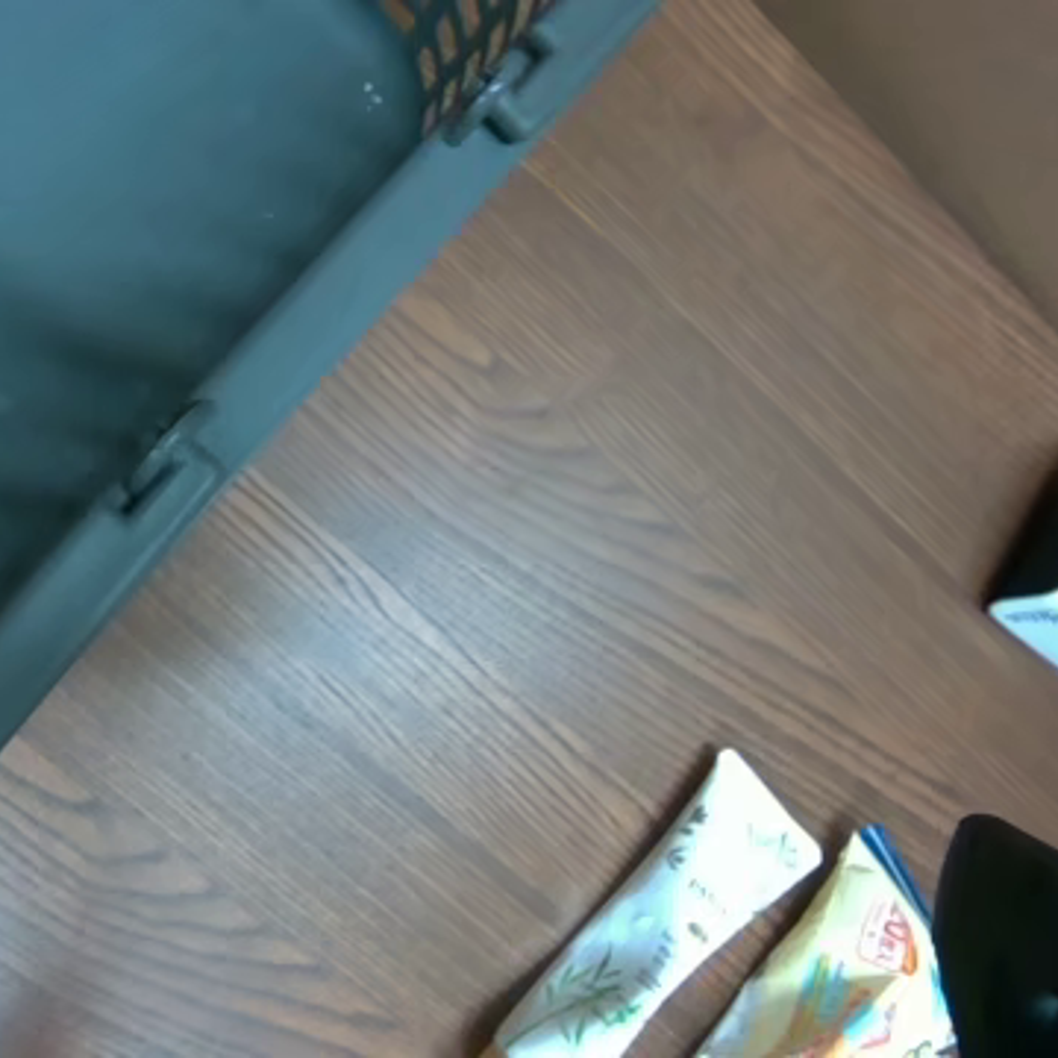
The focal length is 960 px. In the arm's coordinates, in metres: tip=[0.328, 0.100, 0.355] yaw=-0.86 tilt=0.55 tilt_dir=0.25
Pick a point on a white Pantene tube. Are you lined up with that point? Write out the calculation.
White Pantene tube: pixel (730, 856)
Spot straight below the gripper: (208, 628)
Offset right in the image: about 0.258 m
Offset up in the image: about -0.117 m
Image right, in the arm's axes = (cos(yaw), sin(yaw)) = (cos(-0.86), sin(-0.86)) = (0.652, -0.758)
Image up, in the arm's axes = (-sin(yaw), cos(yaw)) = (0.758, 0.652)
Move = offset right * image right + offset up * image up = 0.258 * (0.652, -0.758) + (-0.117) * (0.758, 0.652) = (0.080, -0.272) m
New position = tip + move = (0.328, 0.100) + (0.080, -0.272) = (0.408, -0.172) m
Length of the move = sqrt(0.080^2 + (-0.272)^2) = 0.284 m
Lined up (within 0.02 m)? 0.284 >= 0.02, so no
